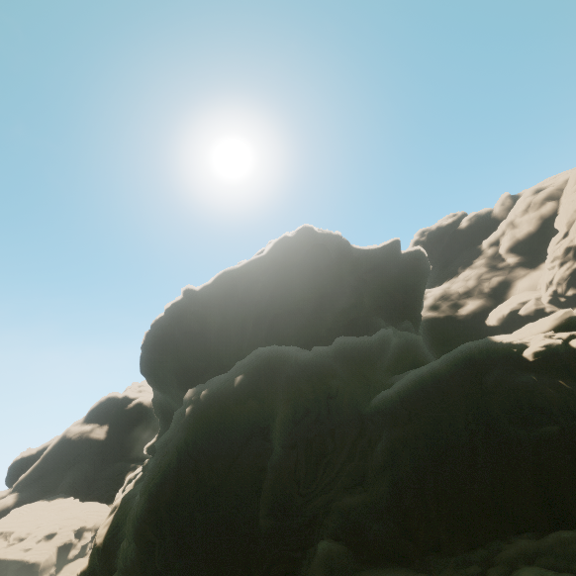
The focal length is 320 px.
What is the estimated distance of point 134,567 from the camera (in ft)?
65.2

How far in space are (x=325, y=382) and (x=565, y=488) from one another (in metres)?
13.0

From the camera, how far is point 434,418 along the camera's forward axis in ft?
64.0

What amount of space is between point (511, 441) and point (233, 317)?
108 feet

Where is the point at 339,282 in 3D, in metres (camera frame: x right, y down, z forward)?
(7.34, -0.63, 45.67)

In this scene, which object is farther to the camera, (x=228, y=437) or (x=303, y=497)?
(x=228, y=437)

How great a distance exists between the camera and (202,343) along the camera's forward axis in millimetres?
45114

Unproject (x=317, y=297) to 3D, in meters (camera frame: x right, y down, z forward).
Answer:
(3.92, 1.44, 43.72)

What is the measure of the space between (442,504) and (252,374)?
1339 cm

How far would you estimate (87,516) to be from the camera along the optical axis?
68.4 meters

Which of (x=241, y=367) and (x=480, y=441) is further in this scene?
(x=241, y=367)

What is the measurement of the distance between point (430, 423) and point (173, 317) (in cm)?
3957

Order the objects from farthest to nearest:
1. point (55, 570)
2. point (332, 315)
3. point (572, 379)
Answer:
point (55, 570)
point (332, 315)
point (572, 379)

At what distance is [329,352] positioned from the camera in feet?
84.6

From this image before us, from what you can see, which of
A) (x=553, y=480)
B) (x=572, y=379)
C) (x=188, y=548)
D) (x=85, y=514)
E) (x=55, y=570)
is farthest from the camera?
(x=85, y=514)

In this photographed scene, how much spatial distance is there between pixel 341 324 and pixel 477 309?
51.4 meters

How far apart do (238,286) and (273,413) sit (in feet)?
77.6

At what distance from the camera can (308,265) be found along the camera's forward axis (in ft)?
145

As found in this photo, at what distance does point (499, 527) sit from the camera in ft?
51.3

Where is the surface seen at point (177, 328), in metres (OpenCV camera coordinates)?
(-16.86, 6.24, 47.51)

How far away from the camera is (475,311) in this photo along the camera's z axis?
78586 millimetres

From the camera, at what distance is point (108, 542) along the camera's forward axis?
34.5 metres

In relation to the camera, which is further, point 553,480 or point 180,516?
point 180,516
